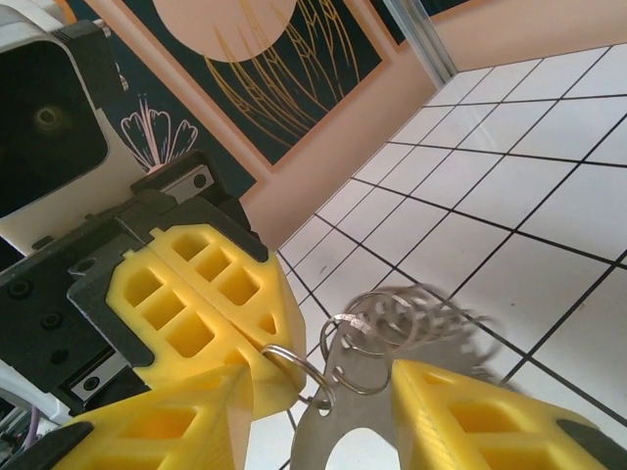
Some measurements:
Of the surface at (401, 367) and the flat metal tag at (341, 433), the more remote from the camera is the flat metal tag at (341, 433).
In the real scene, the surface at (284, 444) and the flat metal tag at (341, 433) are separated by 2.9 inches, point to point.
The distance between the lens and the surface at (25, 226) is 5.0 inches.
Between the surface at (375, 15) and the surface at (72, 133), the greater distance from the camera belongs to the surface at (375, 15).
